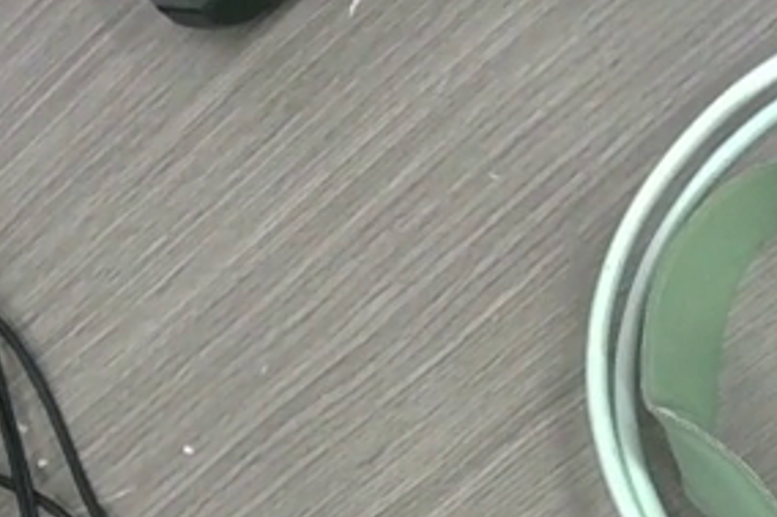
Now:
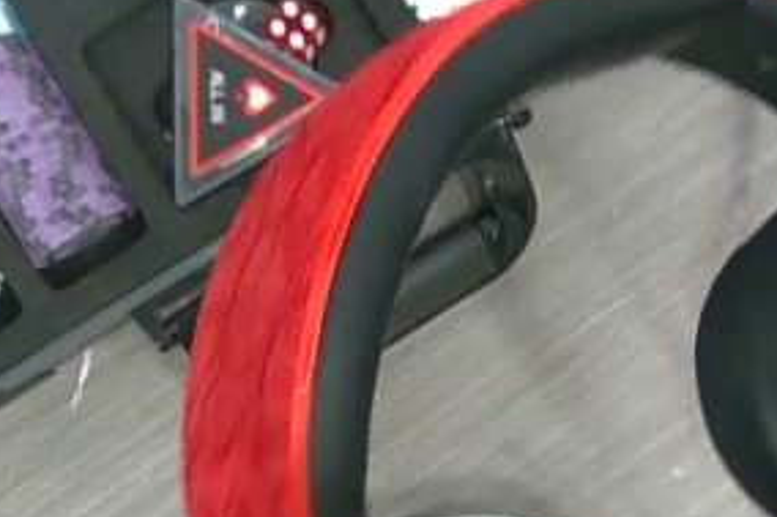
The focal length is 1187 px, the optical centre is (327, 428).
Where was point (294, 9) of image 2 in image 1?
out of view
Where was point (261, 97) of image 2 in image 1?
out of view
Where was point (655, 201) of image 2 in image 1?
out of view
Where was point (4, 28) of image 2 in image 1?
out of view
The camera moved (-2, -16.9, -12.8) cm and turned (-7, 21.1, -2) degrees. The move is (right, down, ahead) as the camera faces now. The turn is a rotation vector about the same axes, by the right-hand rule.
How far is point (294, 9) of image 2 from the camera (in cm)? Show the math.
Match in image 1: out of view, so can't triangulate
Depth ≈ 40.1 cm
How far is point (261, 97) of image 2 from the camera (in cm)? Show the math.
Match in image 1: out of view, so can't triangulate
Depth ≈ 40.7 cm
